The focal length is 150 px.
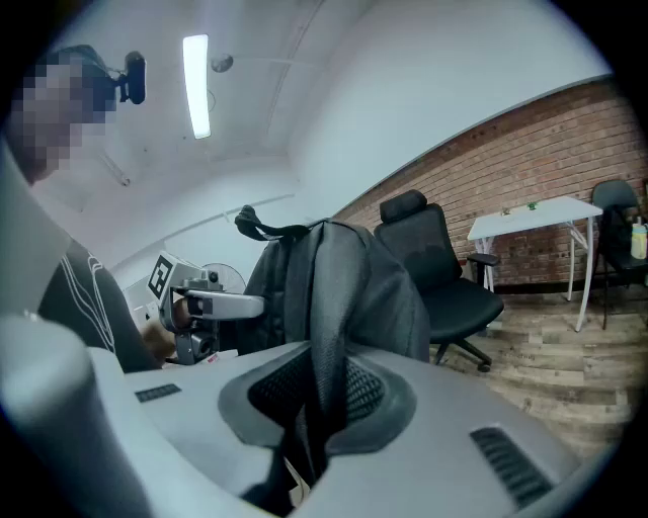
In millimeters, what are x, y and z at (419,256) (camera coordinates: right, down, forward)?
(645, -25, 944)

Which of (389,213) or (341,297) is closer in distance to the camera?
(341,297)

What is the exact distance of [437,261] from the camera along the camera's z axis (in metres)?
0.893

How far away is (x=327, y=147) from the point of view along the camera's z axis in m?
1.754

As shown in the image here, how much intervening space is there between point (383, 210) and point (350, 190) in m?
0.965

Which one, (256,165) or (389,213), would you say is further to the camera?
(256,165)

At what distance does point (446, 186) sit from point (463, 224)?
0.362 metres

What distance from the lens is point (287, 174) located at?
246.2cm

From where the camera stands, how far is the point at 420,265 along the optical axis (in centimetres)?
94.0

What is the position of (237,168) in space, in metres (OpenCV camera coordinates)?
(-1.412, -1.484, 2.053)

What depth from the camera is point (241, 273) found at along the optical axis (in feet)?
6.349

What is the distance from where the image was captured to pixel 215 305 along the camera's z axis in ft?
0.473

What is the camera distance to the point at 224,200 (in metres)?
1.931

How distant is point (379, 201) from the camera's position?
1677mm

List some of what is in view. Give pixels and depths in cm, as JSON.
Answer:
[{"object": "bag", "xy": [329, 334], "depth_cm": 8.9}, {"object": "chair", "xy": [440, 273], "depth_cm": 88.8}]

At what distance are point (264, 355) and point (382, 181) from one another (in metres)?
1.783

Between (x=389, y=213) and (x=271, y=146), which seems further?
(x=271, y=146)

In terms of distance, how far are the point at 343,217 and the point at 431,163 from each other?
4.576 feet
